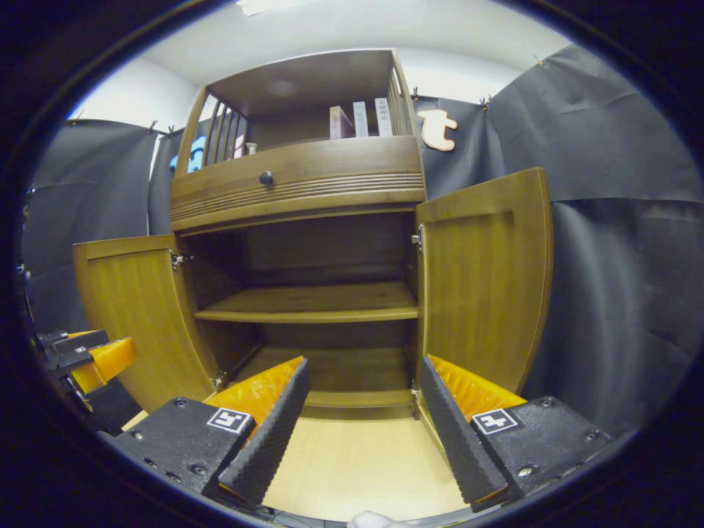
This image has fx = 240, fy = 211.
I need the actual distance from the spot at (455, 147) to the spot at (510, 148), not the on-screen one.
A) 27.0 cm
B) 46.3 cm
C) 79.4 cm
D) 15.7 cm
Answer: A)
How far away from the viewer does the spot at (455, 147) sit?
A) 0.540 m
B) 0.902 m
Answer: B)
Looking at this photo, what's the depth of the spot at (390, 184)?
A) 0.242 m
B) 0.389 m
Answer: B)
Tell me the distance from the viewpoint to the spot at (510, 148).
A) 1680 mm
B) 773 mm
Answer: B)
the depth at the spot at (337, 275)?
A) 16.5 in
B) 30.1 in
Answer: B)
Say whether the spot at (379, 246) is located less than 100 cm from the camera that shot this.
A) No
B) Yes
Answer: B)
